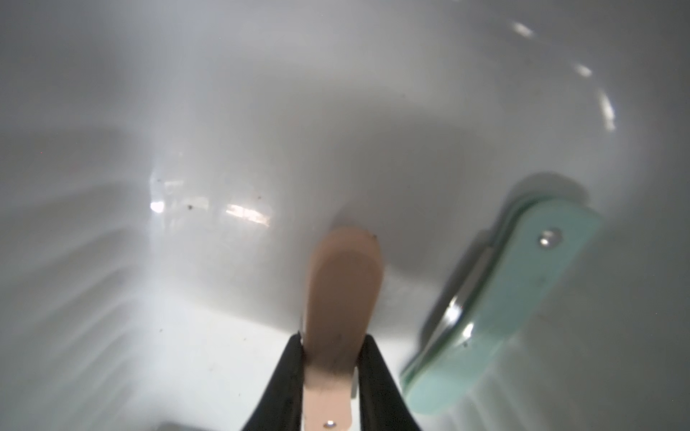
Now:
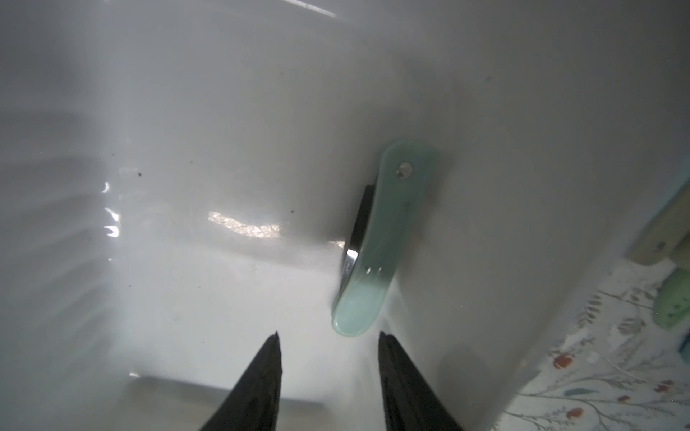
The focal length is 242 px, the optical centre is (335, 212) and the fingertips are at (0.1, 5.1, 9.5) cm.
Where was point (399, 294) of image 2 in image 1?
[497, 375]
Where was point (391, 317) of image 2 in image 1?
[481, 402]
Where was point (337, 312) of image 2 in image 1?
[414, 386]
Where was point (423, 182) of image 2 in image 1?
[567, 256]
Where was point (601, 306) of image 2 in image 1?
out of view
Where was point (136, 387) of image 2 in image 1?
out of view
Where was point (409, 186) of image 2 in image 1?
[549, 258]
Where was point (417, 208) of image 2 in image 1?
[550, 284]
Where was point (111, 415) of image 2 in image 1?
out of view
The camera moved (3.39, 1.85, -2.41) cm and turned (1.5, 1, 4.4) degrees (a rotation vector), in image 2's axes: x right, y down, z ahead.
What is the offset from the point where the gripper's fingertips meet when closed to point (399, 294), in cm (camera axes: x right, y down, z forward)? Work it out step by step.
Same point in image 1: (497, 375)
Lens distortion: small
Without the rotation = (497, 375) rotated by (-1.5, -1, -4.4) degrees = (506, 369)
Disparity in x = 506 - 399 = 107 px
Pixels from centre = 506 - 335 = 171 px
Depth = (focal length * move right - pixels from centre * move ahead) / disparity = (242 * 3.39 - 171 * (-2.41)) / 107 = (820.38 - (-412.11)) / 107 = 1232.49 / 107 = 11.5 cm
Right of the camera ≈ 3.0 cm
Down from the camera ≈ 3.7 cm
From the fingertips = (right, down, depth) - fingertips = (3.0, 3.7, 11.5) - (0.1, 5.1, 9.5) = (2.9, -1.4, 2.0) cm
Is that point where the fingertips would close? no
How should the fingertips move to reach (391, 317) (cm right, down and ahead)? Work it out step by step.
Same point in image 1: (481, 402)
Lens distortion: small
Without the rotation = (481, 402) rotated by (-1.5, -1, -4.4) degrees = (493, 398)
Disparity in x = 493 - 391 = 102 px
Pixels from centre = 493 - 335 = 158 px
Depth = (focal length * move right - pixels from centre * move ahead) / disparity = (242 * 3.39 - 158 * (-2.41)) / 102 = (820.38 - (-380.78)) / 102 = 1201.16 / 102 = 11.8 cm
Right of the camera ≈ 2.7 cm
Down from the camera ≈ 4.8 cm
From the fingertips = (right, down, depth) - fingertips = (2.7, 4.8, 11.8) - (0.1, 5.1, 9.5) = (2.6, -0.3, 2.3) cm
Is that point where the fingertips would close? no
